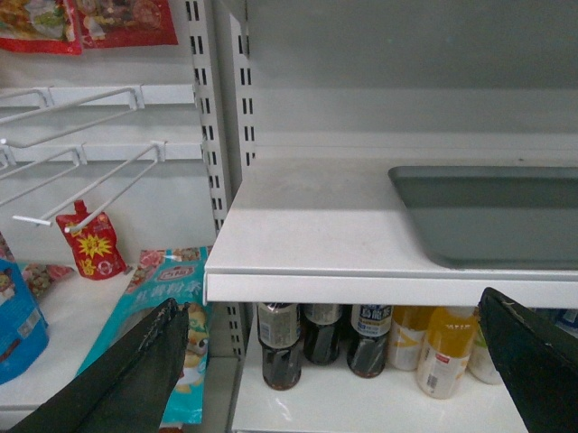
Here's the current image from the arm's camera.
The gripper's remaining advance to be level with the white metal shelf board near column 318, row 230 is 12 inches.
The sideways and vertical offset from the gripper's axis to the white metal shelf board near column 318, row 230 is 1 inch right and 6 inches down.
